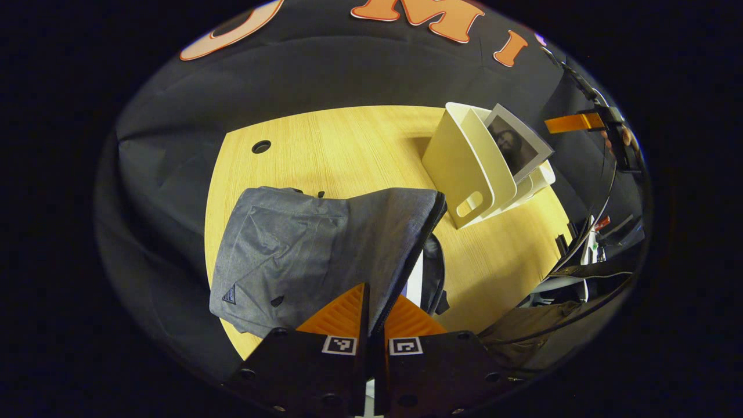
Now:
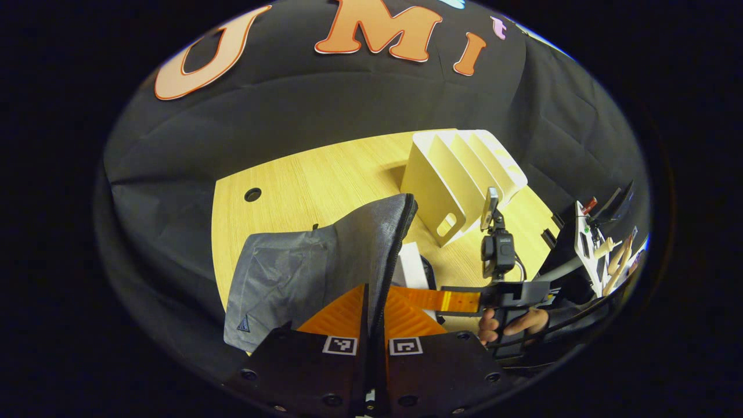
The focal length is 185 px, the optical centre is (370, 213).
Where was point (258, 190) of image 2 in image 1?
[267, 143]
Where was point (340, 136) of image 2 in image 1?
[365, 99]
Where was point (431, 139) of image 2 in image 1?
[464, 113]
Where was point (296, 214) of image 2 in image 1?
[304, 170]
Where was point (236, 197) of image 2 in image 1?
[243, 148]
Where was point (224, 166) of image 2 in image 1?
[237, 120]
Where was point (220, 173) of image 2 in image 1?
[232, 126]
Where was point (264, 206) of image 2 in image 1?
[271, 160]
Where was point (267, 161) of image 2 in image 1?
[283, 116]
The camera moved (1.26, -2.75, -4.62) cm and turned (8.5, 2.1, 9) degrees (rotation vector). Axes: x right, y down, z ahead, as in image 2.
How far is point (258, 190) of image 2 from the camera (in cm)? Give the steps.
Same point in image 1: (267, 143)
Lens distortion: too large to triangulate
Depth ≈ 49.2 cm
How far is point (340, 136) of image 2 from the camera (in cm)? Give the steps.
Same point in image 1: (365, 99)
Lens distortion: too large to triangulate
Depth ≈ 62.5 cm
